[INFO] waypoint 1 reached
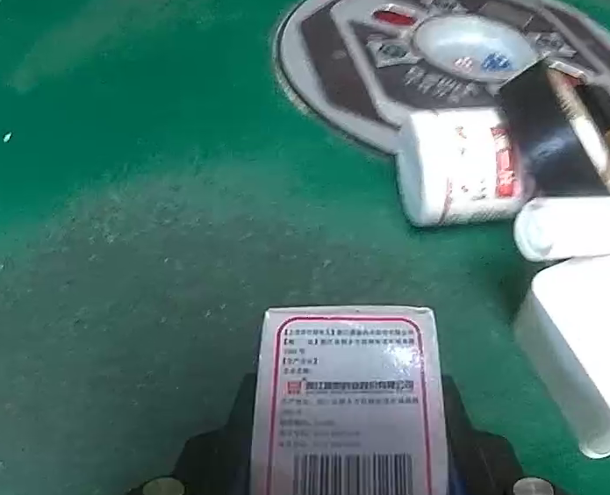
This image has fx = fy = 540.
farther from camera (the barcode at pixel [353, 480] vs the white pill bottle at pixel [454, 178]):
white pill bottle
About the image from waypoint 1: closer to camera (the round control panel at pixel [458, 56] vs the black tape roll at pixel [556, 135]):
black tape roll
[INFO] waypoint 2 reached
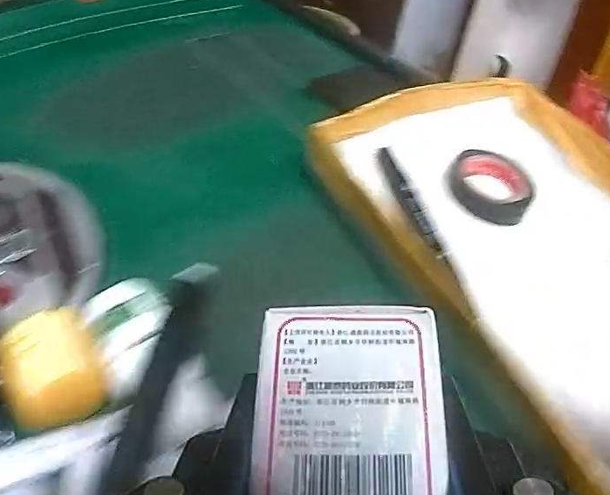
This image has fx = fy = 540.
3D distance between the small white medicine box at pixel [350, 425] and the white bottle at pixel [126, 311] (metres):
0.146
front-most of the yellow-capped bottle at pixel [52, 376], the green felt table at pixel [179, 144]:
yellow-capped bottle
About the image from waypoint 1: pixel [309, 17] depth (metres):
0.253
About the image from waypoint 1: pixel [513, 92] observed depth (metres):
0.141
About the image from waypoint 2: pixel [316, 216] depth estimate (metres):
0.318
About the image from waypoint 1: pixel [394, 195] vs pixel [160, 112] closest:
pixel [394, 195]
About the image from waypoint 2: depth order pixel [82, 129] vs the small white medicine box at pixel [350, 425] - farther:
pixel [82, 129]
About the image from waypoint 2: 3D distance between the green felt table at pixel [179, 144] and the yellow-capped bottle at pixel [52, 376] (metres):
0.207
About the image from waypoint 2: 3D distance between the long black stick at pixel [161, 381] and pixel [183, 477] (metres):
0.100
